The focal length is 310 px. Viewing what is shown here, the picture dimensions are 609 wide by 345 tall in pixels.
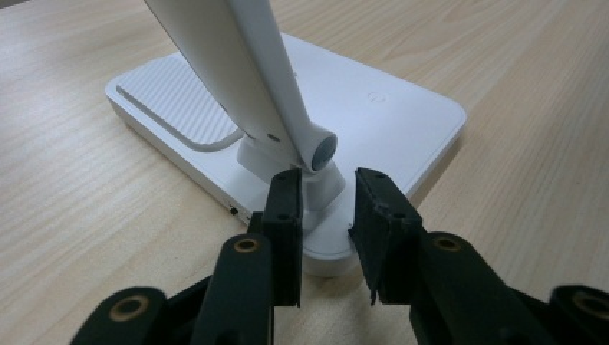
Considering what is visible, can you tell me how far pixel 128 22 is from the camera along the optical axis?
0.275 meters

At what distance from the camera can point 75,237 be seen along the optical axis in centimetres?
13.3

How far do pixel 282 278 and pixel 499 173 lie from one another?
0.128 meters

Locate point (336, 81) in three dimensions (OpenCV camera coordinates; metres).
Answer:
(0.019, -0.053, 0.180)

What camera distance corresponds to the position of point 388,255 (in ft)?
0.238

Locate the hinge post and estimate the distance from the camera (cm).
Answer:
(323,153), 8.9 cm

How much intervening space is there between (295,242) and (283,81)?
0.036 metres

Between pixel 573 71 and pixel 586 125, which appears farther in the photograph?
pixel 573 71

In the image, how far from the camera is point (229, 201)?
12.9 centimetres

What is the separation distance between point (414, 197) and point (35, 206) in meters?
0.176

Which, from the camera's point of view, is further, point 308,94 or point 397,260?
point 308,94

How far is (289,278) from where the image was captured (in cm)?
7.4

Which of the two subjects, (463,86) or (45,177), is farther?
(463,86)

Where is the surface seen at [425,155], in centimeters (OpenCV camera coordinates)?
(5.4, -0.8, 13.9)

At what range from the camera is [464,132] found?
169 millimetres

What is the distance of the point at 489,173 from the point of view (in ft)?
0.493

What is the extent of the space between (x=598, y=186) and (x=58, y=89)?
0.314 meters

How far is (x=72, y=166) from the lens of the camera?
160 millimetres
